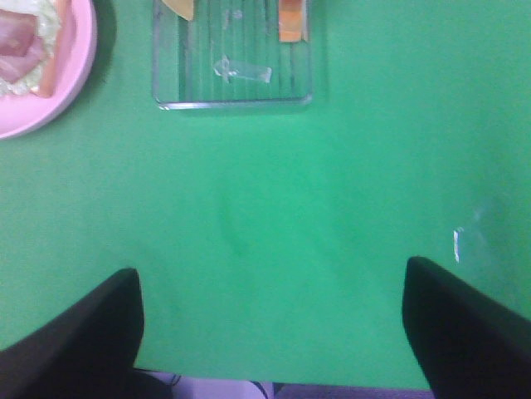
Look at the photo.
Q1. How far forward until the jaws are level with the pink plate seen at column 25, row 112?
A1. Around 0.297 metres to go.

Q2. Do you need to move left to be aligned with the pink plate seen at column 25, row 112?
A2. Yep

